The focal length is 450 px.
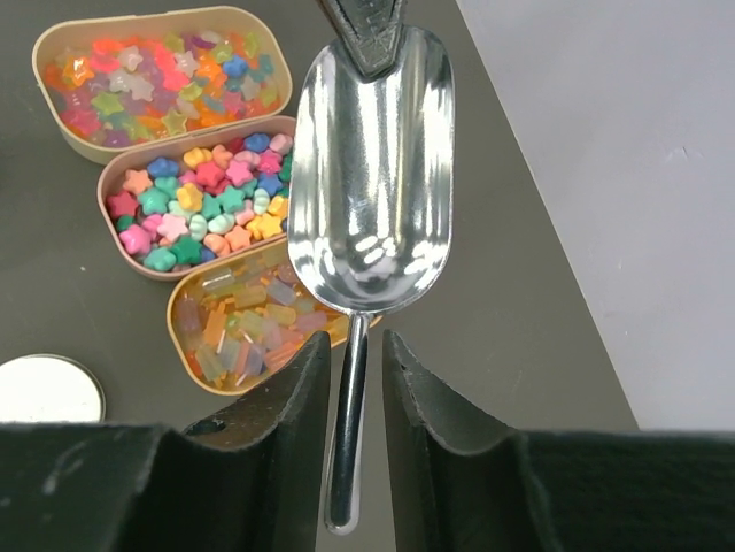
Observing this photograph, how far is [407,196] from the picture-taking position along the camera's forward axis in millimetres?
152

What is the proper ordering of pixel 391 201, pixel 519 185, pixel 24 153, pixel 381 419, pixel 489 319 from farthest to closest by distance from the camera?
pixel 519 185, pixel 489 319, pixel 381 419, pixel 24 153, pixel 391 201

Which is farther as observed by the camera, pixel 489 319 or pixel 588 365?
pixel 588 365

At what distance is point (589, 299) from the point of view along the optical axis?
600mm

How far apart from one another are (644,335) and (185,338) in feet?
1.748

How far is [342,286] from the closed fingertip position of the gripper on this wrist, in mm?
18

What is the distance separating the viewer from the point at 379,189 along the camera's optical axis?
15.3 cm

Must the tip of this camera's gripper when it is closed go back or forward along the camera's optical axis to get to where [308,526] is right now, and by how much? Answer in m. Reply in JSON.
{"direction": "back", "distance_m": 0.050}

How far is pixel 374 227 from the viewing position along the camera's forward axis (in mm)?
151

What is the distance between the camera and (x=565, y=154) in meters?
0.546

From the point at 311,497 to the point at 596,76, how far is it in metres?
0.533

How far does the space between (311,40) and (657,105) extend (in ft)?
1.172

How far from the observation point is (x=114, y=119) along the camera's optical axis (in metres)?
0.355

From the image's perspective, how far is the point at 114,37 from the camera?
0.353 m

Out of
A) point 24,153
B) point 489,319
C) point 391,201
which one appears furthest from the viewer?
point 489,319

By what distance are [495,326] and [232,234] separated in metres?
0.317

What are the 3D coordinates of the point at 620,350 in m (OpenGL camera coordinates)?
(0.338, -0.094, -0.595)

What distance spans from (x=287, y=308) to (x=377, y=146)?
26.3 cm

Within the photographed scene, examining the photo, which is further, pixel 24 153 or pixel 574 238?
pixel 574 238

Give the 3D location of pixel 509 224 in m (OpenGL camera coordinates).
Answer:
(0.177, 0.069, -0.560)

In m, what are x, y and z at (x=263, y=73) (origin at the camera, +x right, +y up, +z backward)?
(-0.097, 0.192, -0.417)

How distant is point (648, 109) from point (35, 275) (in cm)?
57.6

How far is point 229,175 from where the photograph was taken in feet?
1.246

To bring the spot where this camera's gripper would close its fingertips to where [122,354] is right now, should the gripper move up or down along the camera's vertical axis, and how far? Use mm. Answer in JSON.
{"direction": "down", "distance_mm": 39}

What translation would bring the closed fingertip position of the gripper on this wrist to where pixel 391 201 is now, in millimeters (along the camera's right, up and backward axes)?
(12, 46, -3)

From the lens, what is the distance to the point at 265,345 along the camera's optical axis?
1.258 ft
